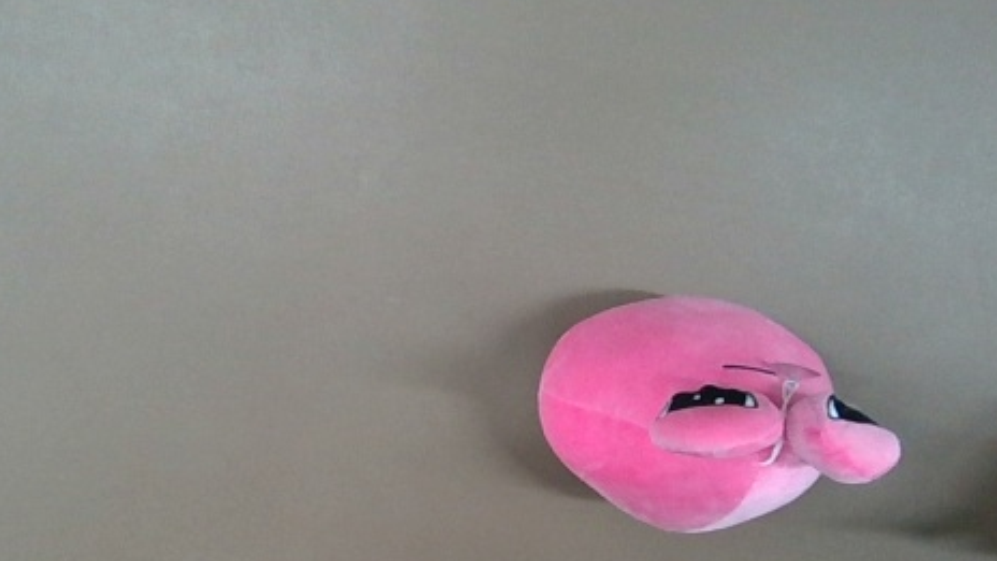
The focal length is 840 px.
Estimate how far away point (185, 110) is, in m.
0.552
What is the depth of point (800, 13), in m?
0.520
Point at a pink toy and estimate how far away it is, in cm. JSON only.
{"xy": [690, 409], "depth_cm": 42.4}
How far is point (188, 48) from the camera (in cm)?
54.3
